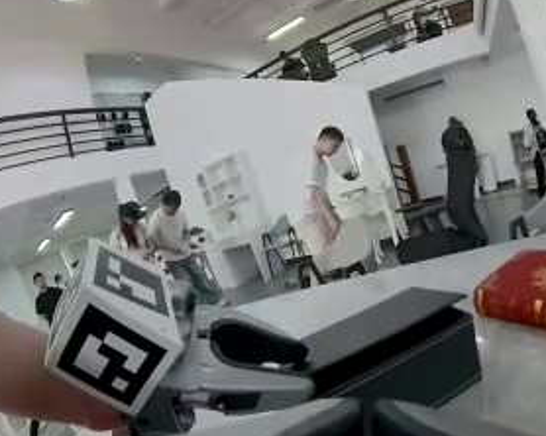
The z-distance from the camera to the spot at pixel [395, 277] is 68.0 cm.
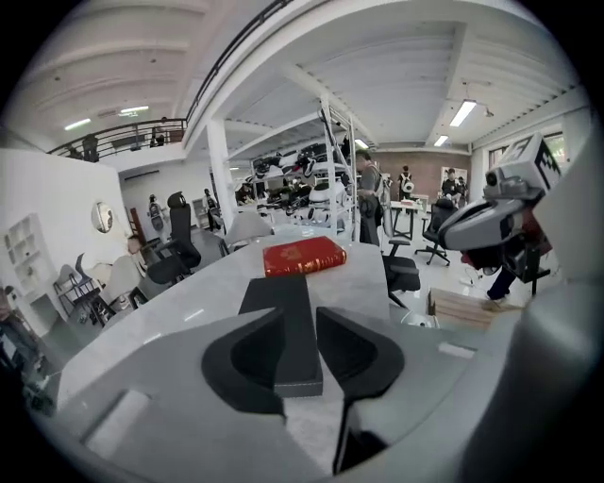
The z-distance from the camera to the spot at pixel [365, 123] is 308.2 cm.
